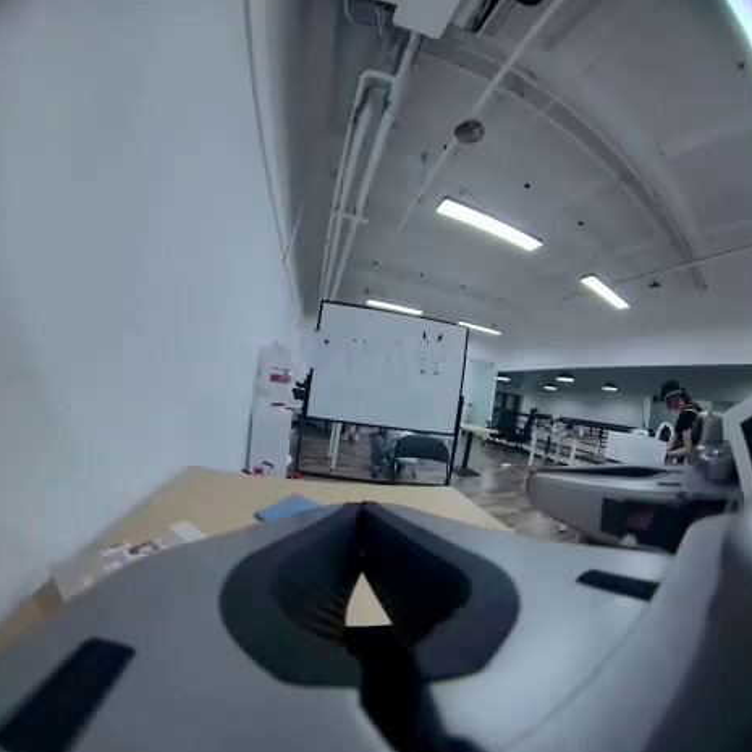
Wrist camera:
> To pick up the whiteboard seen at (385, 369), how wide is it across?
3.8 ft
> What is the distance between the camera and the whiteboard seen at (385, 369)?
5.8 ft
